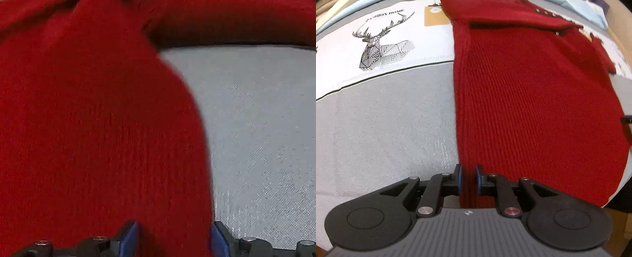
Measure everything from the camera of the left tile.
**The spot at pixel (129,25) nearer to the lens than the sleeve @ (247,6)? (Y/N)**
N

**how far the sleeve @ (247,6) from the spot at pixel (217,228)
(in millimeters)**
202

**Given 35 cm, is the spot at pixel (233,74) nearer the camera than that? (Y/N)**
Y

